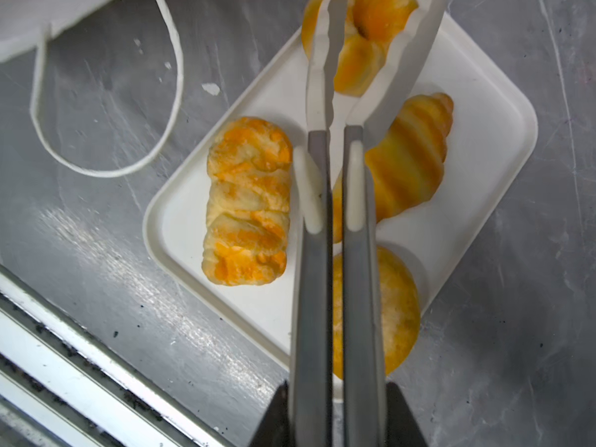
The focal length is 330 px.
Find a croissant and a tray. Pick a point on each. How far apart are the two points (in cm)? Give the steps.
Croissant: at (407, 157), depth ≈ 24.3 cm
Tray: at (430, 234), depth ≈ 29.5 cm
Gap across the image ≈ 6.4 cm
Depth gap = 29.5 - 24.3 = 5.2 cm
Total distance = sqrt(gap across the image^2 + depth gap^2) = sqrt(6.4^2 + 5.2^2) = 8.2 cm
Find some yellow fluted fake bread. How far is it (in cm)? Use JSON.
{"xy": [397, 287], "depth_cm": 24.9}
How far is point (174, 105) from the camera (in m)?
0.262
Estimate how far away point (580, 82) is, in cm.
33.8
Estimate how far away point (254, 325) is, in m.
0.265
